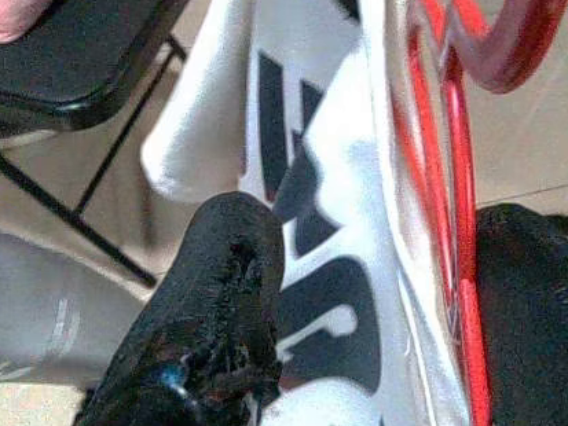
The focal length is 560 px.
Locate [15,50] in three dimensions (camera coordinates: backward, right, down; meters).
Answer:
(-0.706, -0.338, -0.207)

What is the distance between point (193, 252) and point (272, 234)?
0.01 m

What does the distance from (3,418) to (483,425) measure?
0.93 m

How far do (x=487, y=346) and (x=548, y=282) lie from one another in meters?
0.01

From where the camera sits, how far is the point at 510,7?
61 millimetres

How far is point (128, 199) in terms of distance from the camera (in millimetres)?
1062

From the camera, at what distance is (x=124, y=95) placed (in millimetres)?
724

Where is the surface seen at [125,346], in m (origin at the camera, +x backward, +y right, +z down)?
(-0.066, -0.018, 0.015)

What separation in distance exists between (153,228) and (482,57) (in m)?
0.99

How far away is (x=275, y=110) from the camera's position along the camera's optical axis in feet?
0.86

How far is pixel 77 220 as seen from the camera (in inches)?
33.92

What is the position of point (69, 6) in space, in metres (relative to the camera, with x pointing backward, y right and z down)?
(-0.764, -0.297, -0.287)

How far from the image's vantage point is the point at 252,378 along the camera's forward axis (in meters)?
0.07

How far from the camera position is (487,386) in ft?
0.25

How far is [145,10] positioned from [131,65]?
4.08 inches

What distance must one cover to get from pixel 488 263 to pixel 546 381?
0.066ft

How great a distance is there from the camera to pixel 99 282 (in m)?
0.44

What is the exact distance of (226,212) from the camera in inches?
3.18
